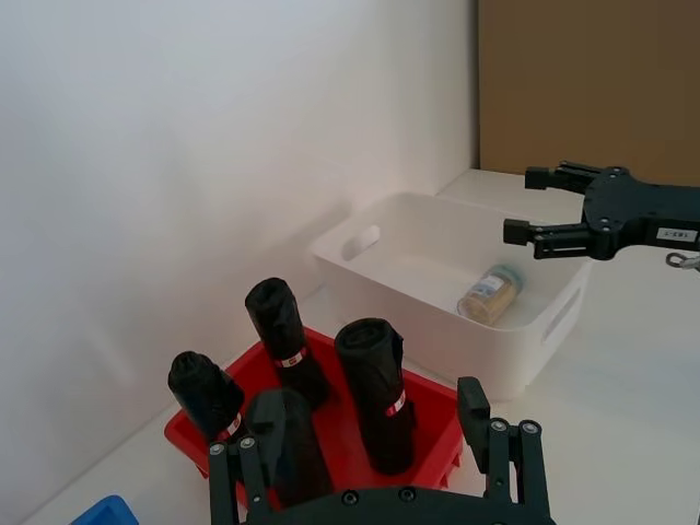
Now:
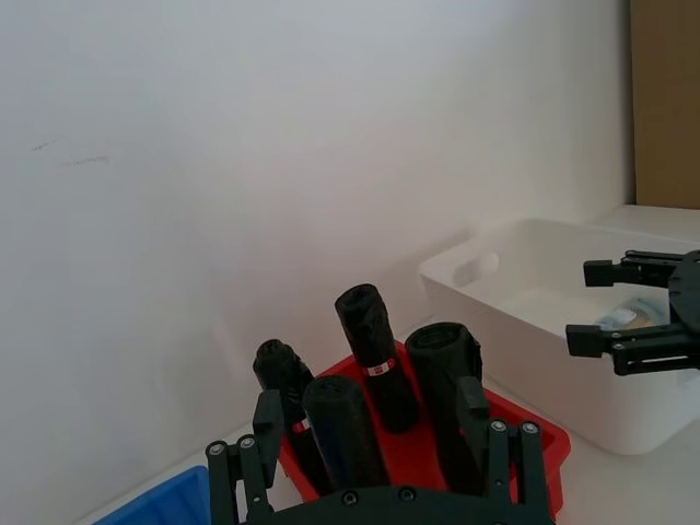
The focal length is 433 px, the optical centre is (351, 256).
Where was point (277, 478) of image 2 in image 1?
[191, 483]
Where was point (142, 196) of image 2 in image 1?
out of view
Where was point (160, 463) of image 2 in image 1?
[37, 499]
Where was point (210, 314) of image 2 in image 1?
[85, 323]
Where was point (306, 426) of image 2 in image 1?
[232, 431]
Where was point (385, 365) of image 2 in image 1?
[299, 356]
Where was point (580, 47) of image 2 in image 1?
[437, 24]
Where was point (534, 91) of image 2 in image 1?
[401, 65]
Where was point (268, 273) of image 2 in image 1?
[151, 269]
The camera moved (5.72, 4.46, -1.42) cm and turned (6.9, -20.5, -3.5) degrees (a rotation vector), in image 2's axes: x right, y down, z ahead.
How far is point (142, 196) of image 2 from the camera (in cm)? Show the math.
In image 1: out of view, so can't triangulate
Depth ≈ 44.7 cm
